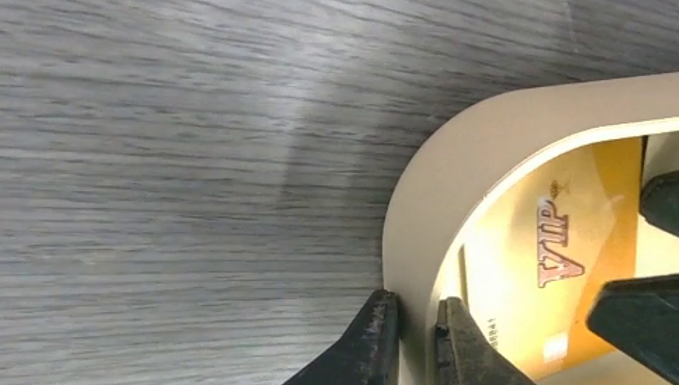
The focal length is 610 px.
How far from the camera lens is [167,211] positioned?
5.35 inches

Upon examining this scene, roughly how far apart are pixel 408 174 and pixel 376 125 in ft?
0.046

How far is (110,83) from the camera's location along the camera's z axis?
0.124m

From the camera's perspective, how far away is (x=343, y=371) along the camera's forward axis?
0.095m

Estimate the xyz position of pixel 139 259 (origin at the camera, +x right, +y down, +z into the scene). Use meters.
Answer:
(-0.043, 0.015, 0.137)

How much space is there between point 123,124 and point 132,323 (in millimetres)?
46

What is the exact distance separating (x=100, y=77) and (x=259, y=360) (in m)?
0.077

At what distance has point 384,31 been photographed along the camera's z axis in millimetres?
139

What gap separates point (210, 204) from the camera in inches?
5.46

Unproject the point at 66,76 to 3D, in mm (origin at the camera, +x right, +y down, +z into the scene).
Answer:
(-49, -21, 121)

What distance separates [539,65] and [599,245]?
58 mm

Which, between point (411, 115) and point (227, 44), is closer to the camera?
point (227, 44)

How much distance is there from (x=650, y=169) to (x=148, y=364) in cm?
14.7

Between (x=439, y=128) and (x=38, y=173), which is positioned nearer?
(x=38, y=173)

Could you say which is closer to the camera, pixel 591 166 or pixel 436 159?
pixel 436 159

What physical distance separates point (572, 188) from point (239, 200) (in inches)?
3.60

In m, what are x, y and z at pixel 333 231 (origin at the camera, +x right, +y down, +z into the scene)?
(-0.001, 0.010, 0.152)

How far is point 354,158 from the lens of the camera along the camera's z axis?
0.483 ft

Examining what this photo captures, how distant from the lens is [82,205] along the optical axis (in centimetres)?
13.0

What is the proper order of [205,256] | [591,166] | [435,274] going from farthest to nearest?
[591,166], [205,256], [435,274]

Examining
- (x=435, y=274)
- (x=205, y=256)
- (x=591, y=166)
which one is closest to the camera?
(x=435, y=274)

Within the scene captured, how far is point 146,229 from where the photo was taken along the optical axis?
0.136m

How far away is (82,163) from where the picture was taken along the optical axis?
0.416ft
